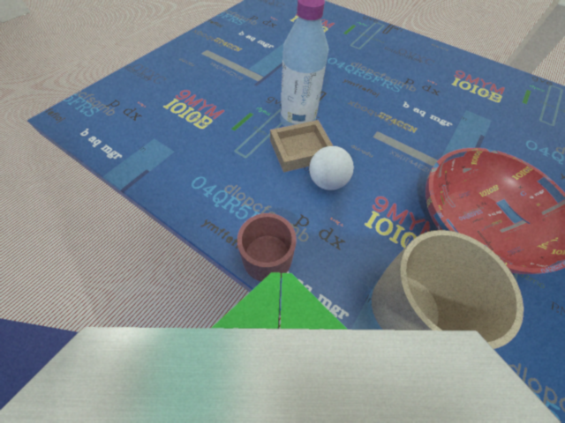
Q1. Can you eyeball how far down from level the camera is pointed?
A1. 60°

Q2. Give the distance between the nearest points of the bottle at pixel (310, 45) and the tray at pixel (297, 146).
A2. 0.5 cm

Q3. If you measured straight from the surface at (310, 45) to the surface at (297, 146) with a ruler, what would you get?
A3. 12.9 cm

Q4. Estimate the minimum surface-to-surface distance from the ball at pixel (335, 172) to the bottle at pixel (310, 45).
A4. 7.3 cm

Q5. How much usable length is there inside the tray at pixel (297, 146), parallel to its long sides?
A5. 6.1 cm

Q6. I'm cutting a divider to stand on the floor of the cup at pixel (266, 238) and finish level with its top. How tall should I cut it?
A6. 4.6 cm

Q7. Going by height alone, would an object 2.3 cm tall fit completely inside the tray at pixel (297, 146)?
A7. no

